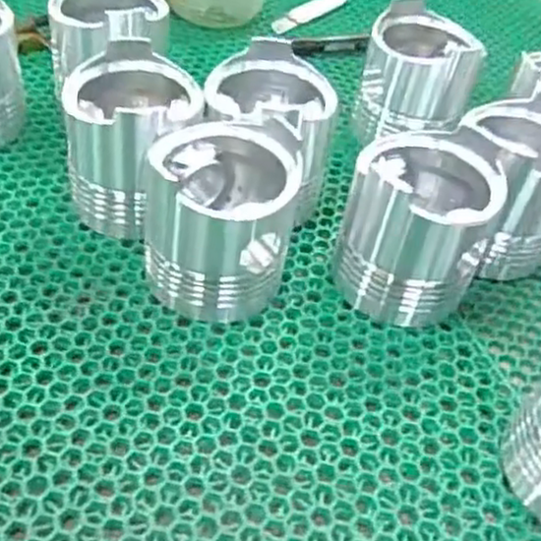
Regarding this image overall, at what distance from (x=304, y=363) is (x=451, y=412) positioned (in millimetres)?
84

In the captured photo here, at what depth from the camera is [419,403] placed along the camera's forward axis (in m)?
0.40

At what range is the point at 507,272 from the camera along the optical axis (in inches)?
19.37

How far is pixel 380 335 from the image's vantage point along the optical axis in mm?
432

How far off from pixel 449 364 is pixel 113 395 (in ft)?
0.63

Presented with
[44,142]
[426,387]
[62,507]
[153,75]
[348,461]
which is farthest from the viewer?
[44,142]

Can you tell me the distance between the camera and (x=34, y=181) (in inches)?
19.46

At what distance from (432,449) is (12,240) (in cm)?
28.0

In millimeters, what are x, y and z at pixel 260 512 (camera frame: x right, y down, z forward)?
(-5, 115, 342)

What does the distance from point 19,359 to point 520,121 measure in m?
0.35

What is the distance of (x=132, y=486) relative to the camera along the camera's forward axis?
34.2 centimetres

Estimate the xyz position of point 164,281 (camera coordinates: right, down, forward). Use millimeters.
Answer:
(-64, 7, 432)

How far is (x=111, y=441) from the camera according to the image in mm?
359

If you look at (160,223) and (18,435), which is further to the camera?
(160,223)

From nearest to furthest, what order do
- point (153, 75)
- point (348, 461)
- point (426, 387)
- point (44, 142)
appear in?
point (348, 461)
point (426, 387)
point (153, 75)
point (44, 142)

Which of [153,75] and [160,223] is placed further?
[153,75]

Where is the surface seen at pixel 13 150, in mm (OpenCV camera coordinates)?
(-184, -86, 510)

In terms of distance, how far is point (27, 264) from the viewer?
1.433 feet

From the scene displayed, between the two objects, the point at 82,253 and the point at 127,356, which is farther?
the point at 82,253

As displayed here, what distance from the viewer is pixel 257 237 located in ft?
1.31

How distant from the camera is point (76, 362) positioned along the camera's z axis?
1.281 ft

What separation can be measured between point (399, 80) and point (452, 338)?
0.21 m

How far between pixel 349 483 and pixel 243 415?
0.06 metres
